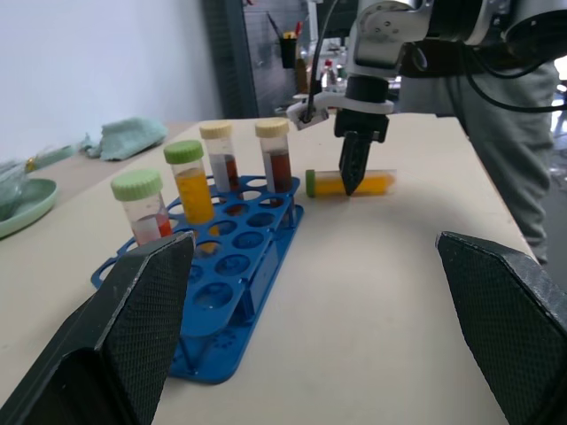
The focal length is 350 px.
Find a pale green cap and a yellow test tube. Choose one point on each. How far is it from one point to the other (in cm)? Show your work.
Pale green cap: at (136, 185), depth ≈ 23.9 cm
Yellow test tube: at (322, 183), depth ≈ 44.3 cm
Gap in the image plane ≈ 15.2 cm
Depth gap = 44.3 - 23.9 = 20.4 cm
Straight-line distance = √(gap in the image plane² + depth gap²) = √(15.2² + 20.4²) = 25.4 cm
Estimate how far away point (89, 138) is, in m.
0.799
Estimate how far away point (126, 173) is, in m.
0.254
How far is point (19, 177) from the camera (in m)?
0.486
